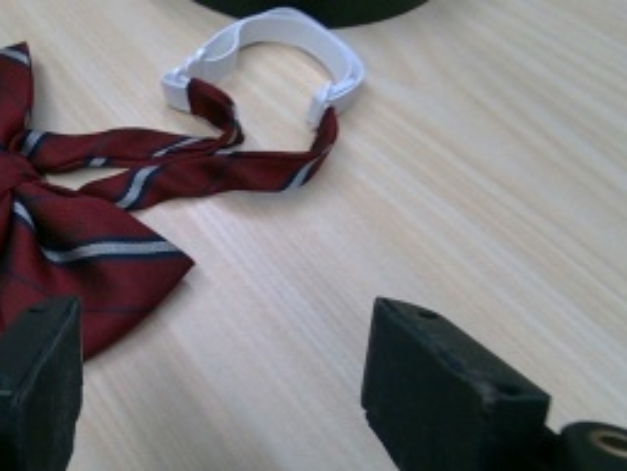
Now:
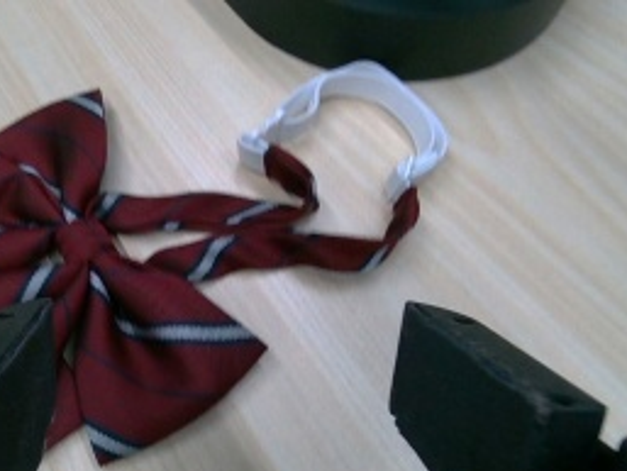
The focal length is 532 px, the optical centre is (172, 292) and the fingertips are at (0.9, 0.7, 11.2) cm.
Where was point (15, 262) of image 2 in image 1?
out of view
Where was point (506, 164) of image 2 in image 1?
[422, 94]
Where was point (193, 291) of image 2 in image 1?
[122, 214]
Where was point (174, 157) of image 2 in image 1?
[100, 102]
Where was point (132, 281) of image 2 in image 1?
[58, 206]
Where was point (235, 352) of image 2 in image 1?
[163, 265]
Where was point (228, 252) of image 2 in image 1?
[154, 180]
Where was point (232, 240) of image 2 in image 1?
[159, 167]
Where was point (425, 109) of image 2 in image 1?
[340, 44]
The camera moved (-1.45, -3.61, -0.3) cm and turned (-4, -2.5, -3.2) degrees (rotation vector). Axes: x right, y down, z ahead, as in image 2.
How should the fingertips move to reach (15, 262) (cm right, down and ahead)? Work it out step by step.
In image 1: out of view, so can't triangulate
Estimated depth ≈ 17.1 cm
Right of the camera = (x − centre x) × depth ÷ focal length = (15 − 172) × 17.1 ÷ 532 = -5.0 cm
Down from the camera = (y − centre y) × depth ÷ focal length = (262 − 292) × 17.1 ÷ 532 = -1.0 cm
Offset = (right, down, depth) − fingertips = (-5.0, -1.0, 17.1) − (0.9, 0.7, 11.2) = (-5.9, -1.7, 5.9) cm
Would closing now pinch that exact spot? no
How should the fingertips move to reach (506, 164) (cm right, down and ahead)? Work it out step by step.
In image 1: (422, 94)
Lens distortion: small
Without the rotation = (422, 94) rotated by (4, 2.5, 3.2) degrees = (471, 61)
Parallax in y = 61 − 164 = -103 px
Pixels from centre = 61 − 292 = -231 px
Depth = (focal length × move down − pixels from centre × move ahead) ÷ parallax = (532 × (-3.61) − (-231) × (-0.3)) ÷ (-103) = (-1920.52 − 69.3) ÷ (-103) = -1989.82 ÷ (-103) = 19.3 cm
Right of the camera = (x − centre x) × depth ÷ focal length = (506 − 172) × 19.3 ÷ 532 = 12.1 cm
Down from the camera = (y − centre y) × depth ÷ focal length = (164 − 292) × 19.3 ÷ 532 = -4.6 cm
Offset = (right, down, depth) − fingertips = (12.1, -4.6, 19.3) − (0.9, 0.7, 11.2) = (11.2, -5.3, 8.1) cm
Would closing now pinch that exact spot? no
